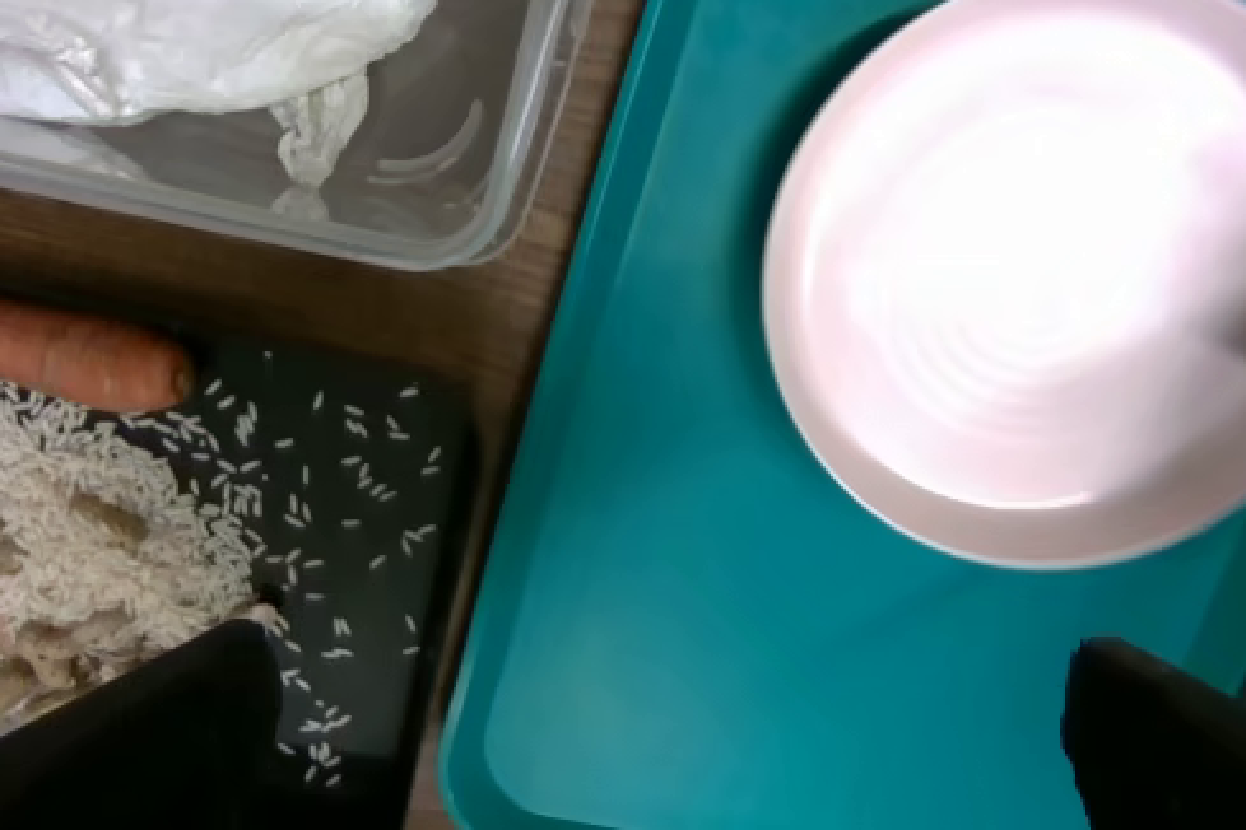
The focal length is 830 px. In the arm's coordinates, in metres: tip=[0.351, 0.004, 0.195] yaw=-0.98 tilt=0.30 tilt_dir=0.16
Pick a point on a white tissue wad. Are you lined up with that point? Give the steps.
White tissue wad: pixel (121, 16)
Where the gripper would land: (599, 368)
Gap right in the image ≈ -0.128 m
Gap up in the image ≈ 0.104 m
Image right, in the arm's axes = (cos(yaw), sin(yaw)) = (cos(-0.98), sin(-0.98)) = (0.557, -0.830)
Image up, in the arm's axes = (-sin(yaw), cos(yaw)) = (0.830, 0.557)
Move = gap right · image right + gap up · image up = -0.128 · (0.557, -0.830) + 0.104 · (0.830, 0.557) = (0.015, 0.164) m
Target = tip + move = (0.351, 0.004) + (0.015, 0.164) = (0.366, 0.168) m
Length of the move = √(0.015² + 0.164²) = 0.165 m
Lined up (within 0.02 m)? 0.165 ≥ 0.02, so no
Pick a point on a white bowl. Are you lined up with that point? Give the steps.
White bowl: pixel (1076, 207)
Where the gripper would land: (599, 368)
Gap right in the image ≈ 0.170 m
Gap up in the image ≈ 0.058 m
Image right, in the arm's axes = (cos(yaw), sin(yaw)) = (cos(-0.98), sin(-0.98)) = (0.557, -0.830)
Image up, in the arm's axes = (-sin(yaw), cos(yaw)) = (0.830, 0.557)
Move = gap right · image right + gap up · image up = 0.170 · (0.557, -0.830) + 0.058 · (0.830, 0.557) = (0.143, -0.109) m
Target = tip + move = (0.351, 0.004) + (0.143, -0.109) = (0.494, -0.105) m
Length of the move = √(0.143² + (-0.109)²) = 0.180 m
Lined up (within 0.02 m)? 0.180 ≥ 0.02, so no
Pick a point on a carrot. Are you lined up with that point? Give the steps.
Carrot: pixel (93, 360)
Where the gripper would land: (599, 368)
Gap right in the image ≈ -0.152 m
Gap up in the image ≈ 0.009 m
Image right, in the arm's axes = (cos(yaw), sin(yaw)) = (cos(-0.98), sin(-0.98)) = (0.557, -0.830)
Image up, in the arm's axes = (-sin(yaw), cos(yaw)) = (0.830, 0.557)
Move = gap right · image right + gap up · image up = -0.152 · (0.557, -0.830) + 0.009 · (0.830, 0.557) = (-0.077, 0.131) m
Target = tip + move = (0.351, 0.004) + (-0.077, 0.131) = (0.274, 0.135) m
Length of the move = √((-0.077)² + 0.131²) = 0.152 m
Lined up (within 0.02 m)? 0.152 ≥ 0.02, so no
